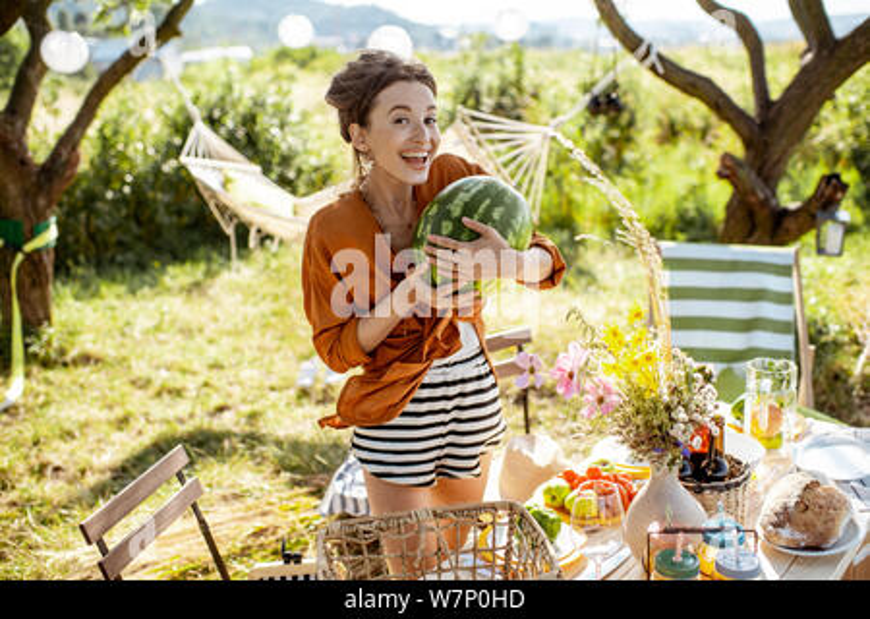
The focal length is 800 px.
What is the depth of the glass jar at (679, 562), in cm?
145.5
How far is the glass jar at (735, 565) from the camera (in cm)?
148.5
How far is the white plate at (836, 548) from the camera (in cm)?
158.8
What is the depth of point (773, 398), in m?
2.06
